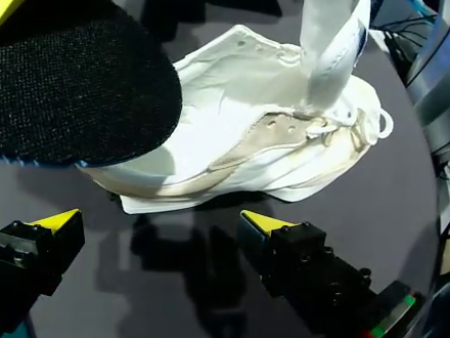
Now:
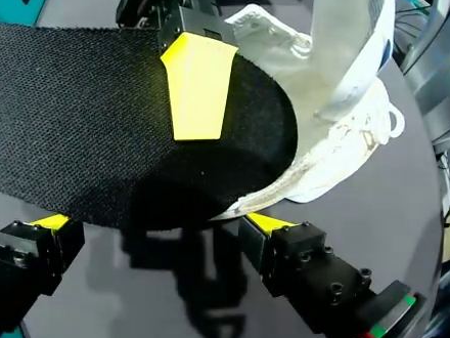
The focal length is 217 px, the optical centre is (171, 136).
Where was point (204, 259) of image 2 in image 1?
[210, 261]
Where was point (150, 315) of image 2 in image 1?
[157, 315]
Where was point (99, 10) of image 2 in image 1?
hidden
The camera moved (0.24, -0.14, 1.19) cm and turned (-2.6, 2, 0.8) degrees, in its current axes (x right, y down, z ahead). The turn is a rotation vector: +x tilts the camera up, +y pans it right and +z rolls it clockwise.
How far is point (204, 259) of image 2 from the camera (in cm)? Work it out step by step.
Same point in image 1: (210, 261)
Lens distortion: too large to triangulate
Depth ≈ 15.5 cm
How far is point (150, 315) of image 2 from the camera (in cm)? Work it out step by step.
Same point in image 1: (157, 315)
Lens distortion: too large to triangulate
Depth ≈ 13.9 cm
